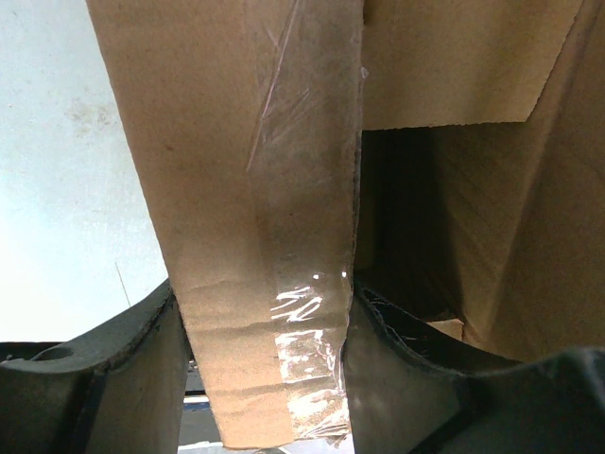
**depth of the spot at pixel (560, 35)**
Approx. 3.9 inches.

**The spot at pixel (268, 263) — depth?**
Approx. 4.0 inches.

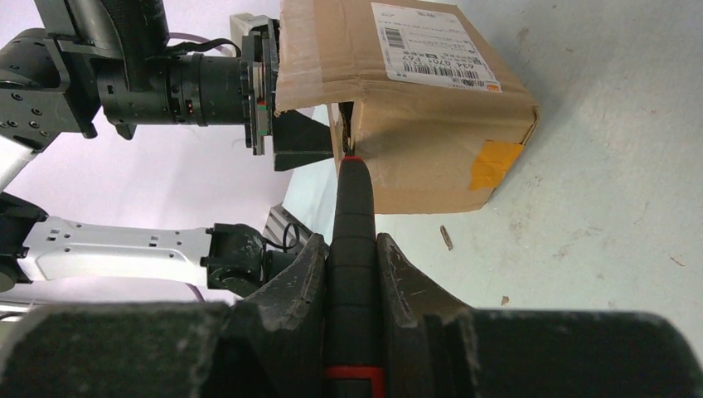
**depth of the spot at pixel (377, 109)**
Approx. 7.9 inches.

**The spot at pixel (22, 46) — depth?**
Approx. 9.9 inches.

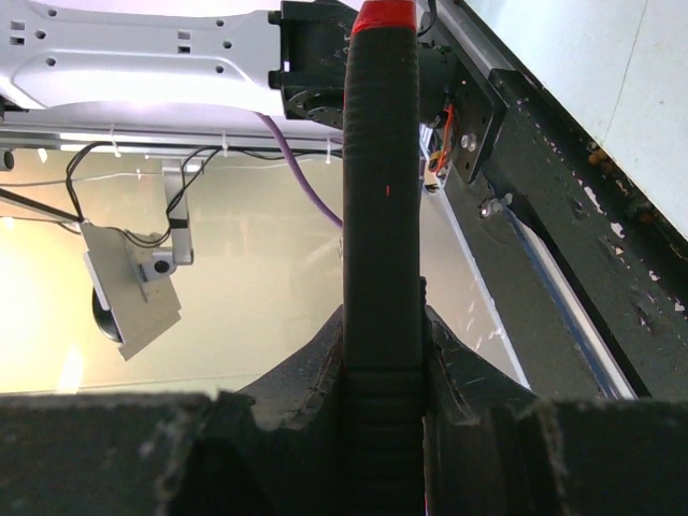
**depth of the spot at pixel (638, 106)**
Approx. 7.9 inches.

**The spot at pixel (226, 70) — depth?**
Approx. 13.3 inches.

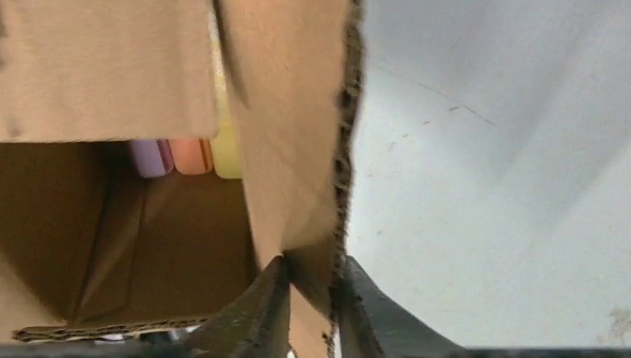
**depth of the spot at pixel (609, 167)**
Approx. 8.2 inches.

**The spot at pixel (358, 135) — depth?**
Approx. 12.5 inches.

